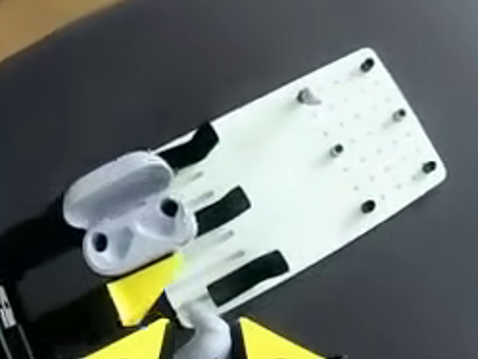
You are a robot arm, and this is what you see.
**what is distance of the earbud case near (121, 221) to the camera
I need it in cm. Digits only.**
16.7

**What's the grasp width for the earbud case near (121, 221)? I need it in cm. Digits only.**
4.2

